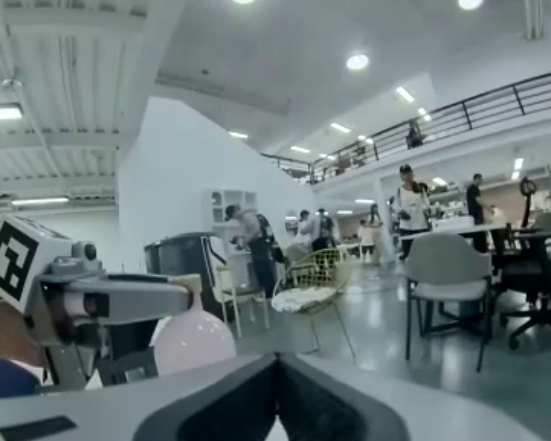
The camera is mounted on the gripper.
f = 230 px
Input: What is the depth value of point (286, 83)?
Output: Maybe 225.8 inches.
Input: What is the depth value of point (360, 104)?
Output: Maybe 245.2 inches.
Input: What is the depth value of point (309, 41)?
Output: Maybe 174.6 inches.
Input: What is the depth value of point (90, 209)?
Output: Maybe 155.1 inches.
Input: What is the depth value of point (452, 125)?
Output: Maybe 174.3 inches.
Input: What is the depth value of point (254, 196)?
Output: Maybe 159.8 inches.
